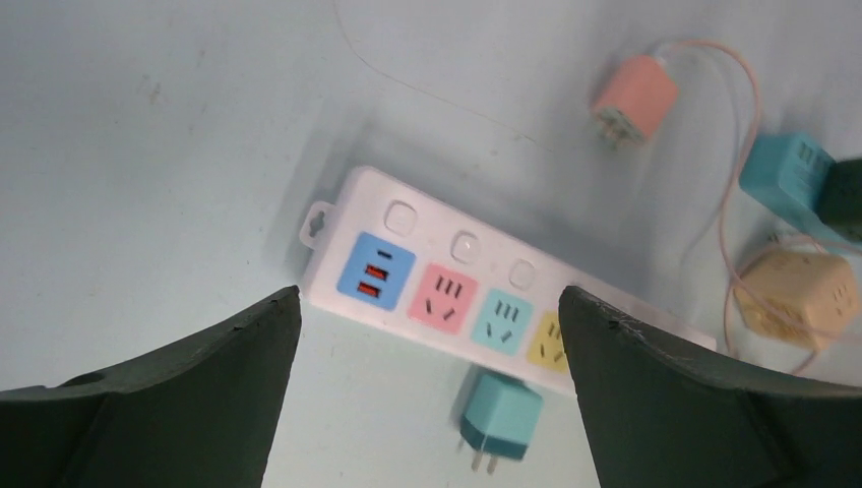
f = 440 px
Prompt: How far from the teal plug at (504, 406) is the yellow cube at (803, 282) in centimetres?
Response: 25.8

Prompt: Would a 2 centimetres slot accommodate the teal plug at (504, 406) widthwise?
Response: no

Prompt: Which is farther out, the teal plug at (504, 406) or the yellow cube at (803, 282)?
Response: yellow cube

